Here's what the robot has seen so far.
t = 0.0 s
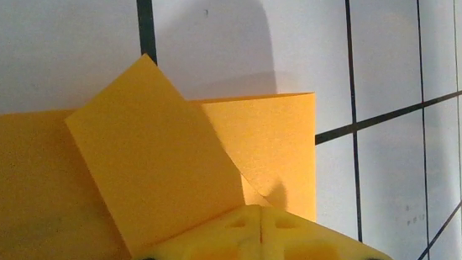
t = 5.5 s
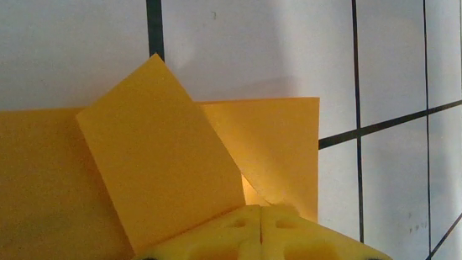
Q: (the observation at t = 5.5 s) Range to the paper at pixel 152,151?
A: 6.9 cm or so.
